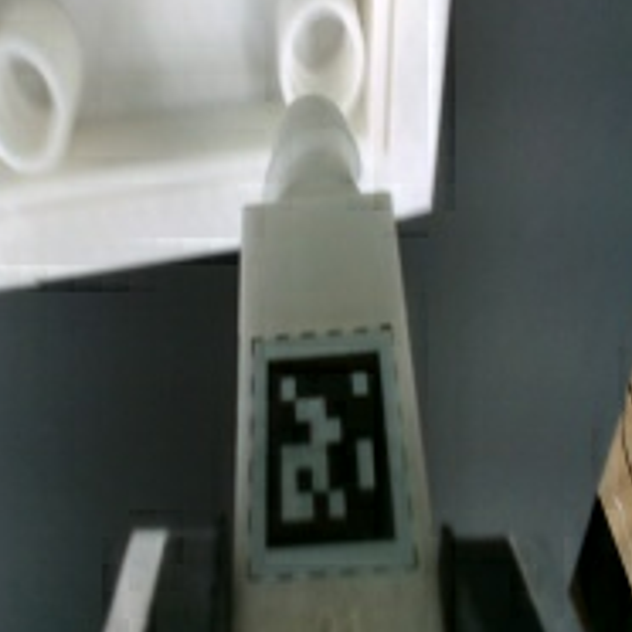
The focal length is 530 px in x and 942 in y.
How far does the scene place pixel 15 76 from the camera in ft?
0.69

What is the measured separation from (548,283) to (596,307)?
0.03 m

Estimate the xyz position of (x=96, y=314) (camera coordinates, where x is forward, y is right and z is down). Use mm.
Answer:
(270, -112, 0)

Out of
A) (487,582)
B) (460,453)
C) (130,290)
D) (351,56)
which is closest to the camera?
(487,582)

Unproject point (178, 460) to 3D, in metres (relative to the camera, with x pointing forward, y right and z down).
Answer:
(0.316, -0.081, 0.048)

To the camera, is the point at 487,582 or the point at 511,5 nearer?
the point at 487,582

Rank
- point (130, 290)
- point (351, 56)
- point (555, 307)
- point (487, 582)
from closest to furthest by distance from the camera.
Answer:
point (487, 582)
point (351, 56)
point (130, 290)
point (555, 307)

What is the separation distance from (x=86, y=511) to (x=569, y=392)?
29.5cm

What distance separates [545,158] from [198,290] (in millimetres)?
176

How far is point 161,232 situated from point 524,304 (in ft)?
0.65

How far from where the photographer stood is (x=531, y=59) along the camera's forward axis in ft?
0.81

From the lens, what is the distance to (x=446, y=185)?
266mm

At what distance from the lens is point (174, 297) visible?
0.27 m

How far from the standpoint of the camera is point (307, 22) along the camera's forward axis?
0.22m

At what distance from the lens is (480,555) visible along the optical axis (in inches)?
3.14

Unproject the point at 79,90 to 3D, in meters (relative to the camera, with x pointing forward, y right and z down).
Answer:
(0.219, -0.098, -0.053)

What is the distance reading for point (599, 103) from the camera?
0.26m

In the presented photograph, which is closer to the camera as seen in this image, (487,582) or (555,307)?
(487,582)

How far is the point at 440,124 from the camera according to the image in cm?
25.3

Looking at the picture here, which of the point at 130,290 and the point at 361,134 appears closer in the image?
the point at 361,134

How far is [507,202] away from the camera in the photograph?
27.4cm

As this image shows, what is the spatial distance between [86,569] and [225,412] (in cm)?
11.8

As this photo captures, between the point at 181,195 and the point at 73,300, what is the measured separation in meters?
0.09
